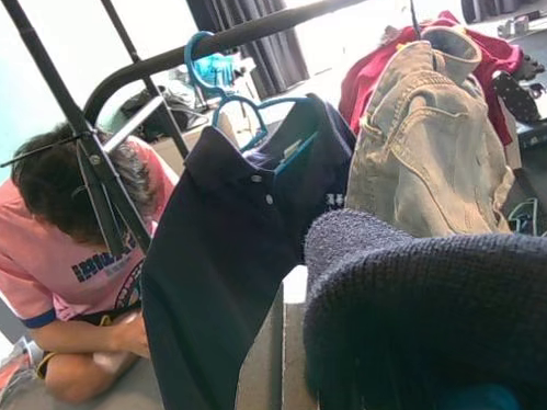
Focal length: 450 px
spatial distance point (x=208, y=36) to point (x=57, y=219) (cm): 54.9
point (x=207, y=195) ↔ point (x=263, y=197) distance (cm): 5.6
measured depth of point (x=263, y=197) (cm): 44.4
